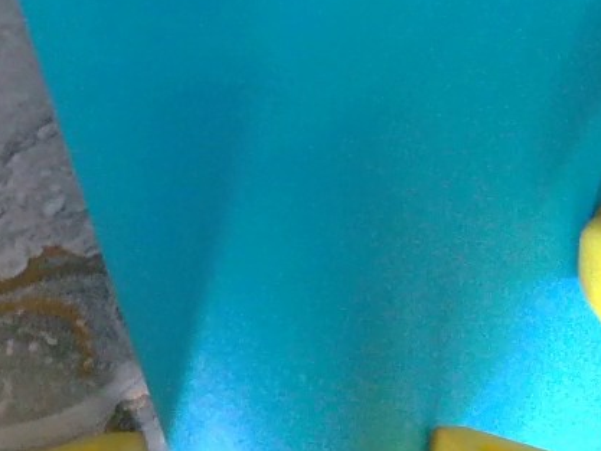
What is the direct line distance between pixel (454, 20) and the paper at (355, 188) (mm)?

24 millimeters

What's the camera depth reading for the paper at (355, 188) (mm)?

78 millimeters

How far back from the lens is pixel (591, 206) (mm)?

93 millimeters

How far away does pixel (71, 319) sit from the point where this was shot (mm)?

77 millimeters

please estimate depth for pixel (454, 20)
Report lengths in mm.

73 millimeters

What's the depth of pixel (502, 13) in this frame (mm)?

75 millimeters

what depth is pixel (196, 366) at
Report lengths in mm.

82 millimeters

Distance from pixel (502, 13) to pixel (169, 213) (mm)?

50 millimeters

